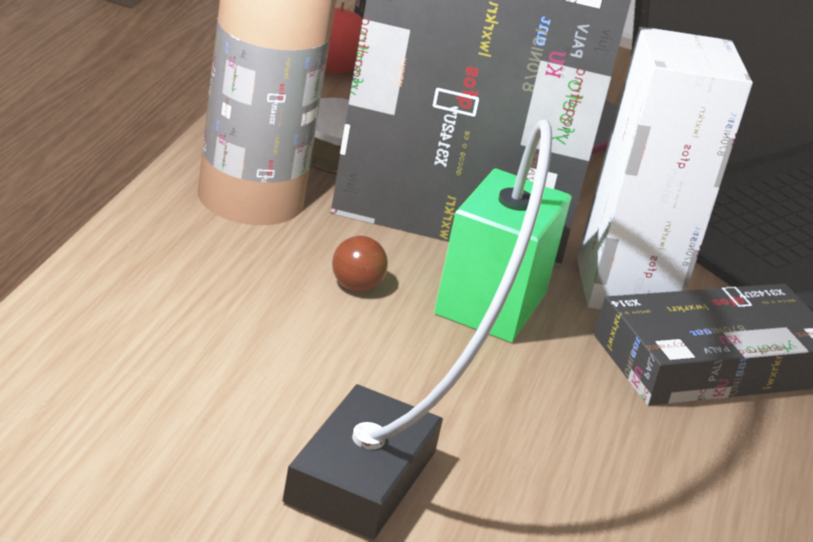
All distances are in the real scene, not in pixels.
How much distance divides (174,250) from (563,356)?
1.012 ft

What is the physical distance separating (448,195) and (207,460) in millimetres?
359

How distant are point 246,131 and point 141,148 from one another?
1790 millimetres

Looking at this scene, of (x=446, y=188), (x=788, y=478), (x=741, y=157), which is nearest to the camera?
(x=788, y=478)

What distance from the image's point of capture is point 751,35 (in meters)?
1.430

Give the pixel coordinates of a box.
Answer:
[710, 342]

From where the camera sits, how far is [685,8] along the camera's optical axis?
4.459 ft

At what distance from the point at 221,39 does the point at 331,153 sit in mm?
179

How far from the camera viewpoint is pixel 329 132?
1352mm

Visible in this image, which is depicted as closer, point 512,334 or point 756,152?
point 512,334

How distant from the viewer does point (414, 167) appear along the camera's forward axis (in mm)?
1270

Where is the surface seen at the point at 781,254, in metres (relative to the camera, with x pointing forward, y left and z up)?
(1.353, -0.320, 0.014)

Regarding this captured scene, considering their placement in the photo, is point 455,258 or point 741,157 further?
point 741,157

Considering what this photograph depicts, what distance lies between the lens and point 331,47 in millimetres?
1496

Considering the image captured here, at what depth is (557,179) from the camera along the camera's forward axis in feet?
4.113

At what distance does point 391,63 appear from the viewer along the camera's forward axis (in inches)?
48.38

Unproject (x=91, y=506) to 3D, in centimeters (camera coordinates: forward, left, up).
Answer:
(96.0, 19.1, -14.3)

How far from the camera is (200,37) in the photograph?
3.430 metres
